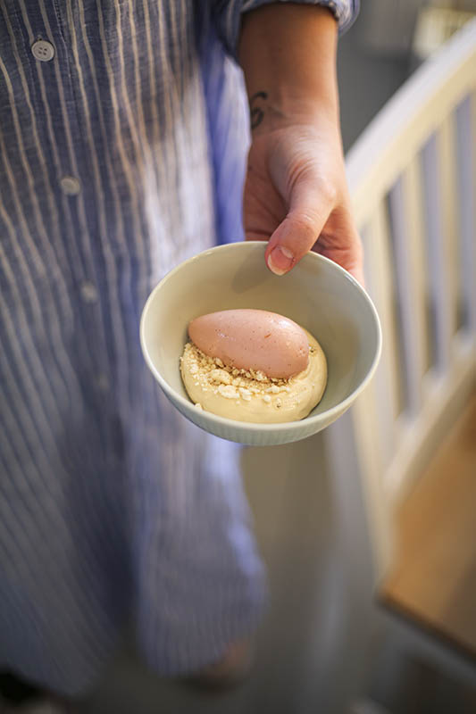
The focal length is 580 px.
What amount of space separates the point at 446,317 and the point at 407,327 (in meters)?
0.13

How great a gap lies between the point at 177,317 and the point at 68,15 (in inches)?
9.3

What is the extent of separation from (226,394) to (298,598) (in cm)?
99

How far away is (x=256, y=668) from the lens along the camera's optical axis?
119cm

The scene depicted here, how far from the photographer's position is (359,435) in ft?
2.54

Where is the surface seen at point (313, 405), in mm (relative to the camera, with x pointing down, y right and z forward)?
(37, 57, 436)

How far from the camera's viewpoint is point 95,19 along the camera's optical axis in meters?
0.45

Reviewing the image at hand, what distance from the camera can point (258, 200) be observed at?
0.51m

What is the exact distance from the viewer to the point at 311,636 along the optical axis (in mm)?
1212

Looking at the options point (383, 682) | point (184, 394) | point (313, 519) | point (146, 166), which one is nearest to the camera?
point (184, 394)

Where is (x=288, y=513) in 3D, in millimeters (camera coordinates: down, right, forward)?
(366, 119, 1356)

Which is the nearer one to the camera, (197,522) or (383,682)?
(197,522)

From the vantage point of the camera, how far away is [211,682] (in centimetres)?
115

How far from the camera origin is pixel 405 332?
86 cm

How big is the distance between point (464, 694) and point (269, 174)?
1.04 m

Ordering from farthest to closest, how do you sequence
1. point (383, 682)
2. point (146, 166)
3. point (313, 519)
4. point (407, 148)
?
point (313, 519) > point (383, 682) > point (407, 148) > point (146, 166)

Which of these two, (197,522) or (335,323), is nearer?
(335,323)

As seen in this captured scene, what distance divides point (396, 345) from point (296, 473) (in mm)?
539

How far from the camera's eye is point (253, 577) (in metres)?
1.05

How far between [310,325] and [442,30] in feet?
4.40

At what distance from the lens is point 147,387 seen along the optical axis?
2.34 feet

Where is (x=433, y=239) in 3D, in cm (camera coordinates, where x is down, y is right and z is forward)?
(-17, 29, 85)

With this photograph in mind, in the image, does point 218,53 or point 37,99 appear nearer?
point 37,99
